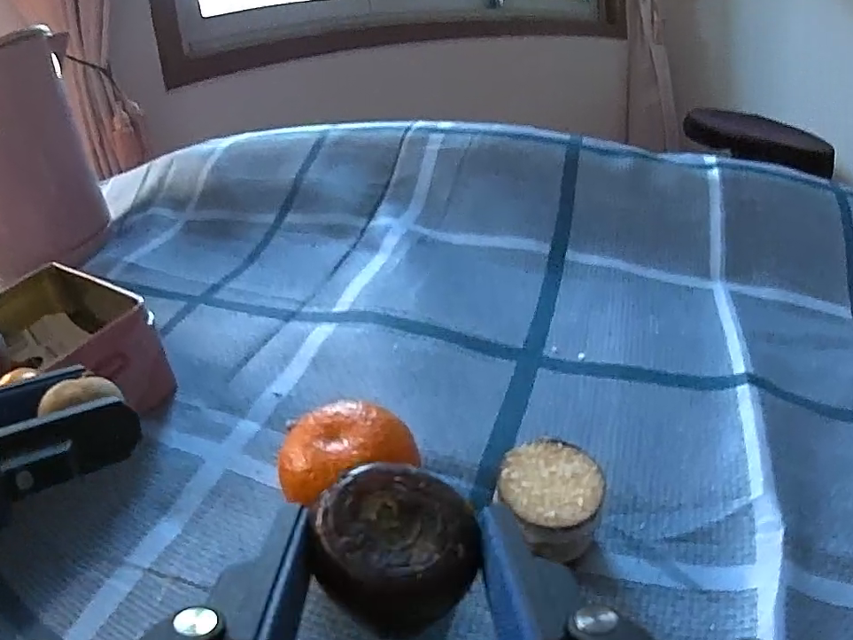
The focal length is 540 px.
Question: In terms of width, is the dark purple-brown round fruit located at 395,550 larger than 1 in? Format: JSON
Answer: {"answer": true}

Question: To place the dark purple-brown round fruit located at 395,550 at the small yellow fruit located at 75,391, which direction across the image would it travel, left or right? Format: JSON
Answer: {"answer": "left"}

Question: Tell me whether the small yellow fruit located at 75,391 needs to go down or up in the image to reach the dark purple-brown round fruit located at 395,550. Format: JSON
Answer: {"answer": "down"}

